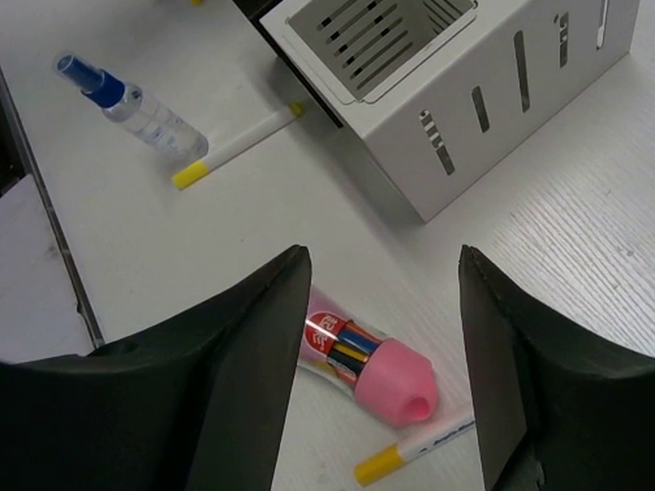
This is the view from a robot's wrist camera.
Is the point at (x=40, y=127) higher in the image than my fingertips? Yes
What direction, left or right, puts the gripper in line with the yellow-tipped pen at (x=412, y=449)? Right
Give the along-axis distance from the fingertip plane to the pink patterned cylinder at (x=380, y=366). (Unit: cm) 3 cm
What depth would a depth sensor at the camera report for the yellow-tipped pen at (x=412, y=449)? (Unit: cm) 30 cm
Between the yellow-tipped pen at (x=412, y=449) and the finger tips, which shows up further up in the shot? The finger tips
